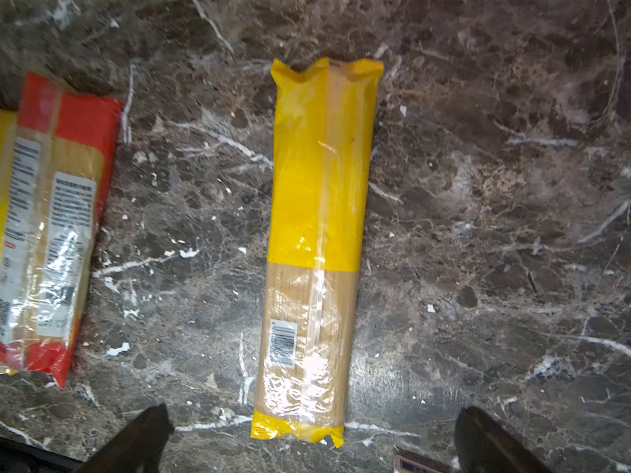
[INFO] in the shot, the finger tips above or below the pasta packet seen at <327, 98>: Below
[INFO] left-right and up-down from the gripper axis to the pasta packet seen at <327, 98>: Right 1 cm, up 8 cm
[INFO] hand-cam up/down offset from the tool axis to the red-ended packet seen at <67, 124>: Up 6 cm
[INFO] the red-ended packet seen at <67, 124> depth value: 27 cm
